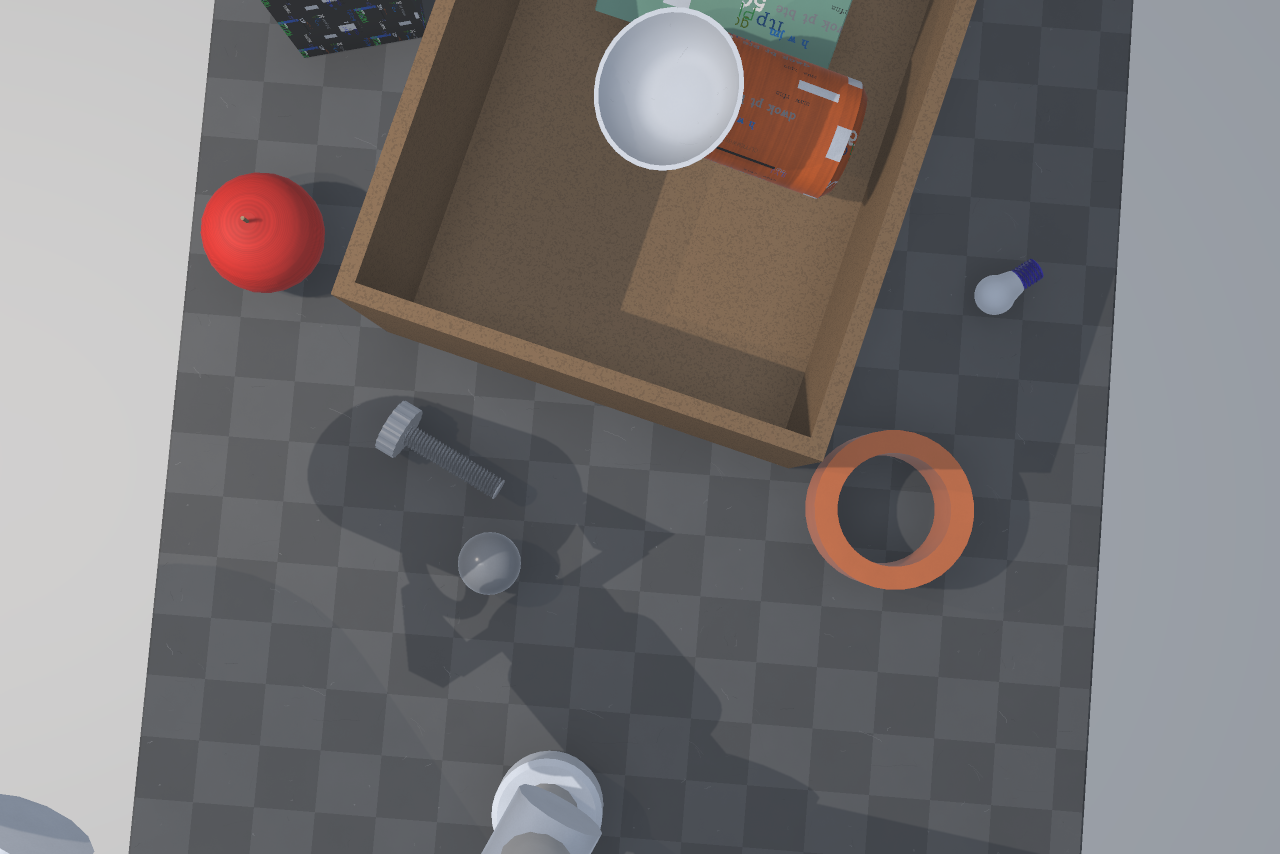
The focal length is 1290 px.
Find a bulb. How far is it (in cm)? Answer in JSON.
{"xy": [1006, 287], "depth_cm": 89.0}
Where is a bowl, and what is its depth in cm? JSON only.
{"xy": [668, 88], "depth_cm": 79.6}
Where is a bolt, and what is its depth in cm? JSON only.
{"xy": [430, 448], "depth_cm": 88.3}
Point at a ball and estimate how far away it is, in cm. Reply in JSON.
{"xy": [489, 563], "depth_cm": 86.3}
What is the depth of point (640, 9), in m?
0.86
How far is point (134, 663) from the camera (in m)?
1.64
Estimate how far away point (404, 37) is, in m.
0.92
